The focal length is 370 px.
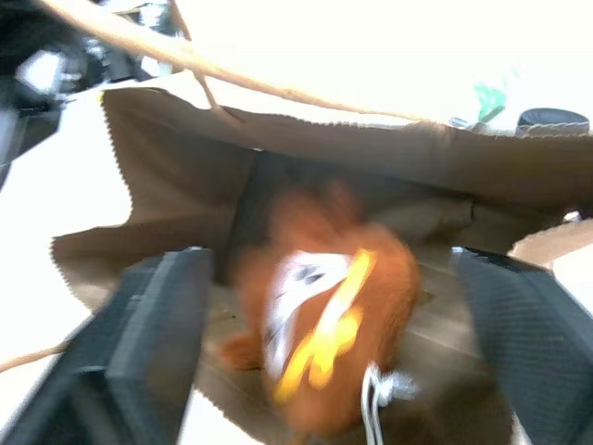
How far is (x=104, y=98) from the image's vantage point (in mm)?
167

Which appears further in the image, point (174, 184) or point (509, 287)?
point (174, 184)

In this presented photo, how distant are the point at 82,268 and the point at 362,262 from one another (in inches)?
4.63

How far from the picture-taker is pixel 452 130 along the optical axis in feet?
0.333

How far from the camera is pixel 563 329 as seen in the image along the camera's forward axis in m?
0.061

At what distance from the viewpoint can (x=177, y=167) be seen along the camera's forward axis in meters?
0.196

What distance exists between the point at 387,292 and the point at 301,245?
0.158 ft

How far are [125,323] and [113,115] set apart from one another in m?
0.144

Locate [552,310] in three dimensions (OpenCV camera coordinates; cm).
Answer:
(4.6, 1.5, 6.4)

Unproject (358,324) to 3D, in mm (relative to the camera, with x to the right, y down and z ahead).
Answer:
(21, 33, 119)

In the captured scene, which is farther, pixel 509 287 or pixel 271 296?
pixel 271 296

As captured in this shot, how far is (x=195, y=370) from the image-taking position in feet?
0.269

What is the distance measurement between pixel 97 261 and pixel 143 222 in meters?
0.027

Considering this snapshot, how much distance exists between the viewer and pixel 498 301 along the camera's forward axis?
0.259 feet

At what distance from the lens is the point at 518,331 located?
7.2 cm

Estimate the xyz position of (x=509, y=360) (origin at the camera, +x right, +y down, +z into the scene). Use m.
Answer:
(0.045, 0.028, 0.075)

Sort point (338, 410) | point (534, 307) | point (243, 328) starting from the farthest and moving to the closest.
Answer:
1. point (243, 328)
2. point (338, 410)
3. point (534, 307)

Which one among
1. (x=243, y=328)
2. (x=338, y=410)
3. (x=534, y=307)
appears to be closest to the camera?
(x=534, y=307)

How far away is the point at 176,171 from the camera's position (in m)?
0.196

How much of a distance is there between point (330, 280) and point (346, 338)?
0.075 feet

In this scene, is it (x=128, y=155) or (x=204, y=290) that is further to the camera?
(x=128, y=155)

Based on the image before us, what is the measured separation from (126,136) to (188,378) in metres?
0.143

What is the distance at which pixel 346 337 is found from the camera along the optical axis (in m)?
0.117
